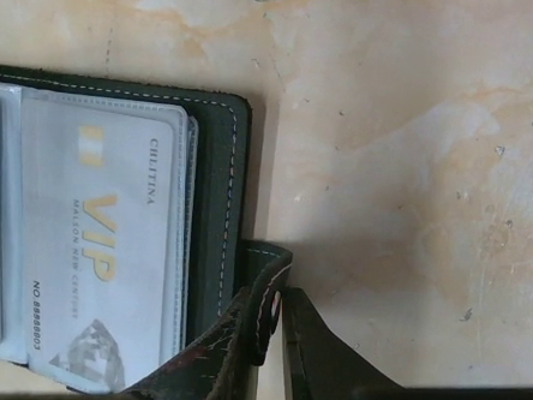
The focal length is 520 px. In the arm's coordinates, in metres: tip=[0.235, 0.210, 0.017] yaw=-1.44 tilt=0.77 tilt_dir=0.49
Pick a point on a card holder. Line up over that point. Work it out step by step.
Card holder: at (33, 177)
Going straight down, the gripper lands at: (272, 297)
Gap right in the picture ≈ -0.074 m
Gap up in the picture ≈ 0.032 m
Picture right, in the arm's axes = (cos(yaw), sin(yaw)) = (cos(-1.44), sin(-1.44)) = (0.130, -0.991)
Picture up, in the arm's axes = (-sin(yaw), cos(yaw)) = (0.991, 0.130)
Move = gap right × picture right + gap up × picture up = -0.074 × (0.130, -0.991) + 0.032 × (0.991, 0.130) = (0.022, 0.077) m
New position = tip + move = (0.235, 0.210) + (0.022, 0.077) = (0.257, 0.287) m
Length of the move = √(0.022² + 0.077²) = 0.080 m
Already lined up (within 0.02 m)? 0.080 ≥ 0.02, so no
